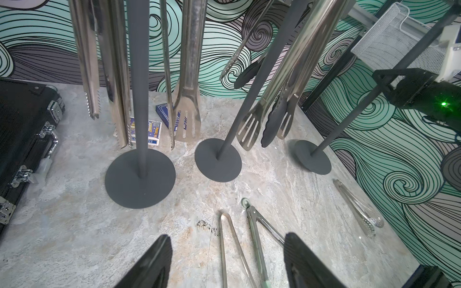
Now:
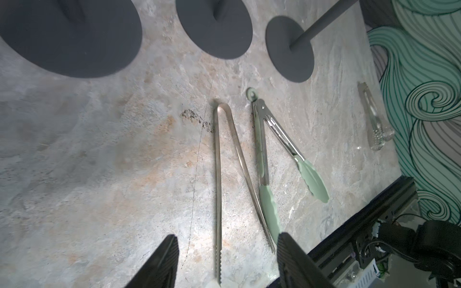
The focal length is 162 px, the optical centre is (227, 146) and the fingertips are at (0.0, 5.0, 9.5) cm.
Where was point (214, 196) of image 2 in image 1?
out of view
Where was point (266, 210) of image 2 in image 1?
out of view
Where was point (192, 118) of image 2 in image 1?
[203, 226]
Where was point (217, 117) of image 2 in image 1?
[221, 224]
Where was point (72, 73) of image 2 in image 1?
[135, 206]
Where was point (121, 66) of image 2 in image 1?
[162, 198]
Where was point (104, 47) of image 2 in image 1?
[154, 188]
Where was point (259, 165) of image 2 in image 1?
[258, 261]
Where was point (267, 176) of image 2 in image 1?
[265, 272]
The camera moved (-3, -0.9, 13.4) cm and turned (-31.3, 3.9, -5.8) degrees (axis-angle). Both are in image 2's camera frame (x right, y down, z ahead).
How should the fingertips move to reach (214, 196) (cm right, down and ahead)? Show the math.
Same point in image 1: out of view, so can't triangulate
Depth ≈ 24.7 cm
Right of the camera ≈ -2.0 cm
Down from the camera ≈ 7.2 cm
From the fingertips = (right, down, depth) - fingertips = (-2.0, 7.2, 24.7) - (0.0, 5.0, 9.5) = (-2.0, 2.2, 15.2) cm
Between the fingers? no
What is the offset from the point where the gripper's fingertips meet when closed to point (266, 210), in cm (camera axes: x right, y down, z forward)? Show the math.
Same point in image 1: out of view, so can't triangulate
Depth ≈ 26.2 cm
Right of the camera ≈ 6.4 cm
Down from the camera ≈ 9.7 cm
From the fingertips = (right, down, depth) - fingertips = (6.4, 9.7, 26.2) - (0.0, 5.0, 9.5) = (6.4, 4.7, 16.7) cm
Between the fingers? no
